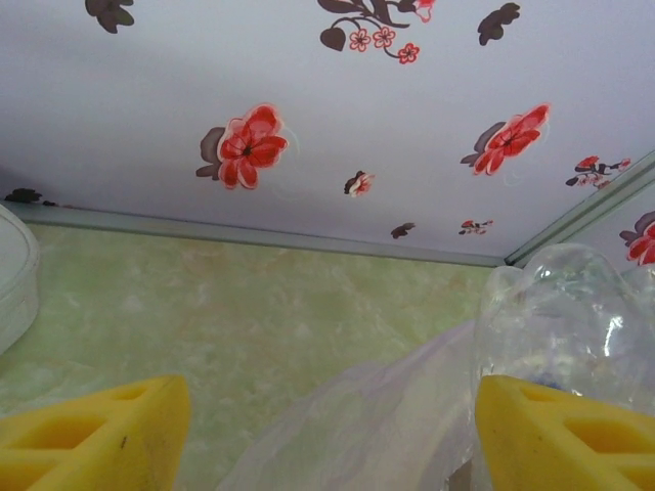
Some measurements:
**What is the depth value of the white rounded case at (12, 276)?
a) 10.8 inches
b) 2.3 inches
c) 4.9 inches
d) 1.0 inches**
a

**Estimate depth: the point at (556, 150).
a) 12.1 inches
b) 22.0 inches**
b

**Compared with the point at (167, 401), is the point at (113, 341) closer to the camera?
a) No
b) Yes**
a

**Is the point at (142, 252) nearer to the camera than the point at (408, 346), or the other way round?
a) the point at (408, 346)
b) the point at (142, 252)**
b

